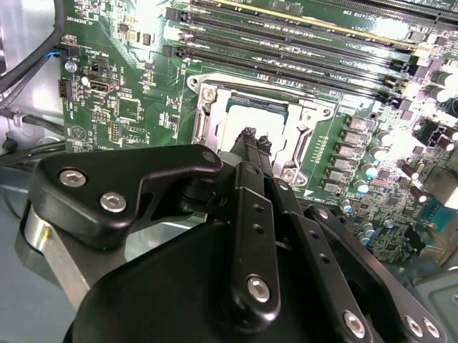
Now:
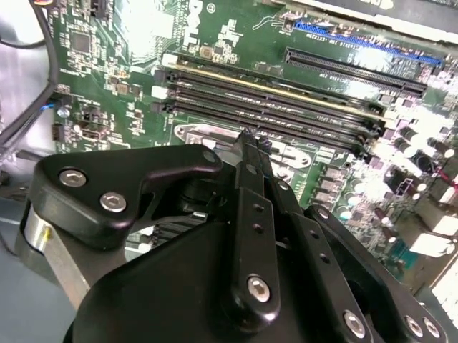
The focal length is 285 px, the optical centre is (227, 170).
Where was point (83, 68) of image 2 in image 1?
[90, 15]
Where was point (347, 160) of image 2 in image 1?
[373, 110]
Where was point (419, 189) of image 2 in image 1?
[454, 138]
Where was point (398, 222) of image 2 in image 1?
[428, 181]
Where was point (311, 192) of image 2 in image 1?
[333, 148]
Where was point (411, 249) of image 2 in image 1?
[445, 204]
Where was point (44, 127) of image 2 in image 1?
[52, 86]
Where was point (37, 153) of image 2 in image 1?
[45, 117]
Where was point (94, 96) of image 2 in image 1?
[102, 47]
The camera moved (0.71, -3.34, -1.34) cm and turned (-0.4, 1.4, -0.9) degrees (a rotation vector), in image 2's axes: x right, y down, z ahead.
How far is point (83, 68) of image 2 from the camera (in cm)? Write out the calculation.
Match in image 1: (90, 15)
Lens distortion: small
With the camera's turn undone = (90, 15) rotated by (0.4, -1.4, 0.9) degrees = (83, 8)
Shift in y = 8 - 68 = -60 px
Pixels from centre = 8 - 170 = -162 px
Depth = (focal length · move down - pixels from centre · move ahead) / shift = (285 · (-3.34) - (-162) · (-1.34)) / (-60) = (-951.9 - 217.08) / (-60) = -1168.98 / (-60) = 19.5 cm
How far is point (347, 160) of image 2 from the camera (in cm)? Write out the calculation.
Match in image 1: (373, 110)
Lens distortion: small
With the camera's turn undone = (373, 110) rotated by (0.4, -1.4, 0.9) degrees = (365, 111)
Shift in y = 111 - 160 = -49 px
Pixels from centre = 111 - 170 = -59 px
Depth = (focal length · move down - pixels from centre · move ahead) / shift = (285 · (-3.34) - (-59) · (-1.34)) / (-49) = (-951.9 - 79.06) / (-49) = -1030.96 / (-49) = 21.0 cm
